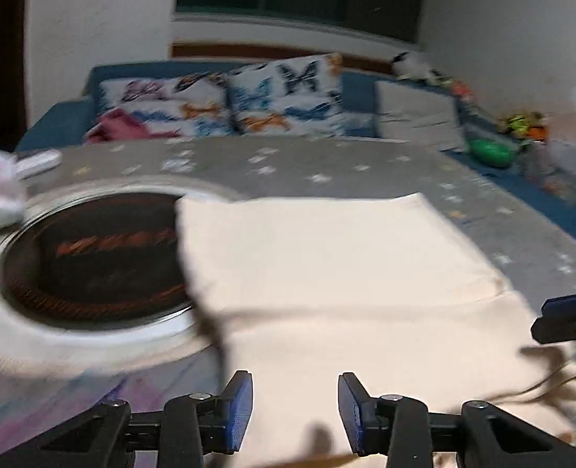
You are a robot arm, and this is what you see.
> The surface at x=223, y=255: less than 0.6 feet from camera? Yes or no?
No.
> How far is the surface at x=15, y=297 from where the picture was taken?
~0.8 feet.
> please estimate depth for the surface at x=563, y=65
~5.8 feet.
